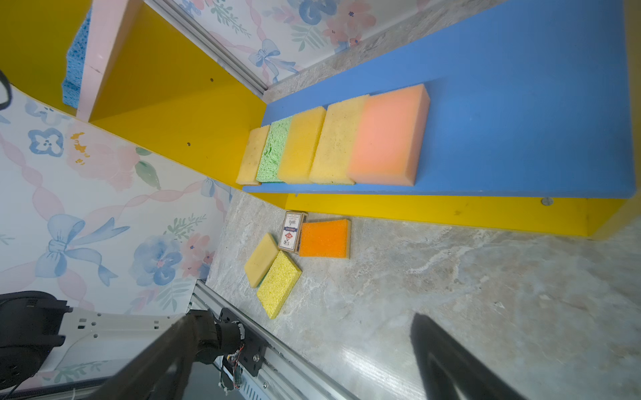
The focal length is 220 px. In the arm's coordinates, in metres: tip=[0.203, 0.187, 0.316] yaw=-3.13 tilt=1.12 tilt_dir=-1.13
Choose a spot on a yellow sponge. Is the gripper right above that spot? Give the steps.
Yellow sponge: pixel (283, 274)
Where the gripper would land: (448, 326)
Offset right in the picture ≈ -0.295 m
Offset up in the picture ≈ 0.101 m
Picture right, in the arm's axes = (cos(yaw), sin(yaw)) = (cos(-3.13), sin(-3.13)) = (-1.000, -0.012)
Picture up, in the arm's axes = (-sin(yaw), cos(yaw)) = (0.012, -1.000)
Move = offset right × picture right + offset up × picture up = -0.295 × (-1.000, -0.012) + 0.101 × (0.012, -1.000) = (0.296, -0.097) m
New position = tip + move = (0.203, 0.187) + (0.296, -0.097) = (0.499, 0.090) m
Length of the move = √(0.296² + (-0.097)²) = 0.311 m
Lined up (within 0.02 m)? 0.311 ≥ 0.02, so no
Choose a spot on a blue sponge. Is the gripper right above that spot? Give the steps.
Blue sponge: pixel (72, 82)
Where the gripper would land: (448, 326)
Offset right in the picture ≈ -0.217 m
Offset up in the picture ≈ 0.221 m
Picture right, in the arm's axes = (cos(yaw), sin(yaw)) = (cos(-3.13), sin(-3.13)) = (-1.000, -0.012)
Picture up, in the arm's axes = (-sin(yaw), cos(yaw)) = (0.012, -1.000)
Move = offset right × picture right + offset up × picture up = -0.217 × (-1.000, -0.012) + 0.221 × (0.012, -1.000) = (0.220, -0.218) m
New position = tip + move = (0.203, 0.187) + (0.220, -0.218) = (0.423, -0.031) m
Length of the move = √(0.220² + (-0.218)²) = 0.310 m
Lined up (within 0.02 m)? 0.310 ≥ 0.02, so no
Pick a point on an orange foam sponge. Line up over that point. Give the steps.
Orange foam sponge: pixel (324, 236)
Where the gripper would land: (448, 326)
Offset right in the picture ≈ -0.177 m
Offset up in the picture ≈ 0.153 m
Picture right, in the arm's axes = (cos(yaw), sin(yaw)) = (cos(-3.13), sin(-3.13)) = (-1.000, -0.012)
Picture up, in the arm's axes = (-sin(yaw), cos(yaw)) = (0.012, -1.000)
Move = offset right × picture right + offset up × picture up = -0.177 × (-1.000, -0.012) + 0.153 × (0.012, -1.000) = (0.179, -0.151) m
New position = tip + move = (0.203, 0.187) + (0.179, -0.151) = (0.382, 0.036) m
Length of the move = √(0.179² + (-0.151)²) = 0.234 m
Lined up before the move (within 0.02 m)? 0.234 ≥ 0.02, so no
